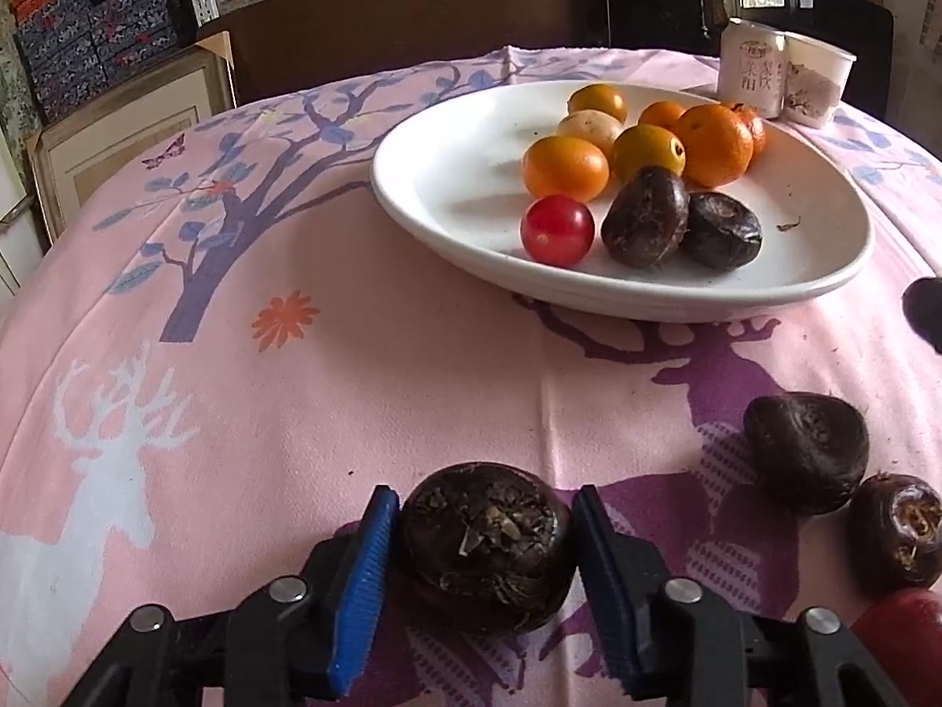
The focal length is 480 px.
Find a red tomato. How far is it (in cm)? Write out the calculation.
Pixel: (558, 230)
Opposite edges: (522, 221), (593, 239)
Size in pixels = sqrt((593 - 522)**2 + (239 - 221)**2) = 73 px
True size ~ 2.7 cm
Distance from the camera = focal length * true size / size in pixels = 480 * 2.7 / 73 = 17.8 cm
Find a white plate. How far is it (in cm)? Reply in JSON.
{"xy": [449, 169], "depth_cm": 24.9}
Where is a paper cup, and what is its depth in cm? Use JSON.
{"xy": [819, 70], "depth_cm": 28.3}
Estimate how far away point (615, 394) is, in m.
0.16
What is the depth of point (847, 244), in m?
0.17
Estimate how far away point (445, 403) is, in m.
0.16
